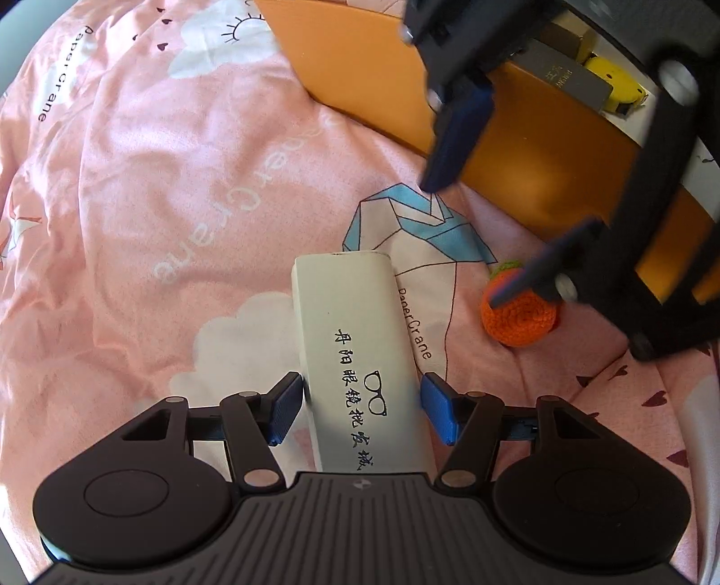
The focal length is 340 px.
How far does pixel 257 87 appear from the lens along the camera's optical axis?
219mm

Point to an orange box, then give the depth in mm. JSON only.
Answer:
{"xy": [518, 135], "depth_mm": 127}

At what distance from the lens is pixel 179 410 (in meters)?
0.09

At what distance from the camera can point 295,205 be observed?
20.0 cm

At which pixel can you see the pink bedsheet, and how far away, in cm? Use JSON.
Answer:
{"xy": [158, 180], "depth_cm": 20.9}

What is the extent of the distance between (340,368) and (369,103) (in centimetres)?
17.0

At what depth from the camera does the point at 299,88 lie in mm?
228

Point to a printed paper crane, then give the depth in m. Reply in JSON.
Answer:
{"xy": [423, 225], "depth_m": 0.203}

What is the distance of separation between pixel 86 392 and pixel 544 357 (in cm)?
29.5

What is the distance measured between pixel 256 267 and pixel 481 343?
0.460 ft

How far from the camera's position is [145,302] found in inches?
7.58

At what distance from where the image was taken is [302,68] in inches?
8.05

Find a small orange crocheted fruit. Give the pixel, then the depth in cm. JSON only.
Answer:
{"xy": [518, 315], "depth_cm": 16.1}

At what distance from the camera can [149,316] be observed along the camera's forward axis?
0.19 m

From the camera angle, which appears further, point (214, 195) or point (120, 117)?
point (120, 117)

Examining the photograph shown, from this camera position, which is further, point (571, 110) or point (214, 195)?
point (214, 195)

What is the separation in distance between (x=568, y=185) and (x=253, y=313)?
18.3 cm

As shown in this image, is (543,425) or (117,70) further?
(117,70)

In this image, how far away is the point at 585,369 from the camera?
0.607 feet

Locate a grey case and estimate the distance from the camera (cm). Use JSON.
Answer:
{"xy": [567, 81], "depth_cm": 16.7}

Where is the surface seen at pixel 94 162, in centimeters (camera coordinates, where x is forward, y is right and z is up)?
(21.9, -24.7, 12.9)

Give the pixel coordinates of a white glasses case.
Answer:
(360, 342)

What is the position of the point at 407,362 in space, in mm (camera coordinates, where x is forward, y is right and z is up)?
(156, 22, -29)
